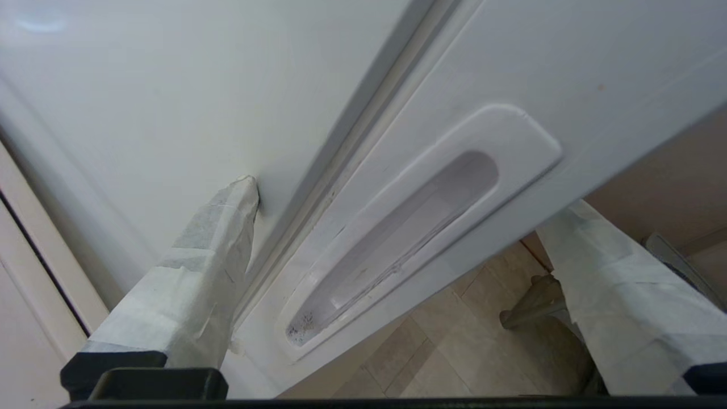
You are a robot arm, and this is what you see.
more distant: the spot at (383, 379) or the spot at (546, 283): the spot at (546, 283)
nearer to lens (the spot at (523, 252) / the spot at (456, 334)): the spot at (456, 334)
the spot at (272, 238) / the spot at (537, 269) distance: 2.06 m
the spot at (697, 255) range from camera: 1.42 m
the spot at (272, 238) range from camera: 0.15 m
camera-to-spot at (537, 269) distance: 1.94 m
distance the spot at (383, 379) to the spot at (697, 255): 1.31 m
